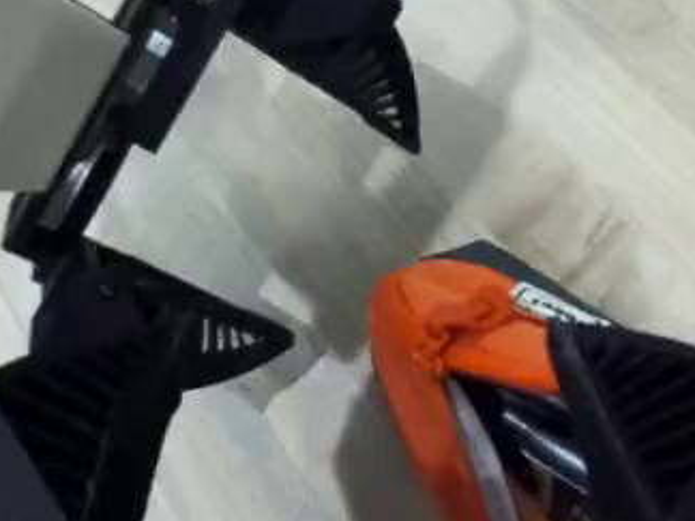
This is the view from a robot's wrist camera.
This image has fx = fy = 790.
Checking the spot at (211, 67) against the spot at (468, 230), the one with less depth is the spot at (468, 230).
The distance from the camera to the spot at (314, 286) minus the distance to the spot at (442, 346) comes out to 12.2 cm.
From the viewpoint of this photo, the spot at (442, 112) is 37.5 cm away.
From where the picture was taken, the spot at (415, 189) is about 37.2 cm away.
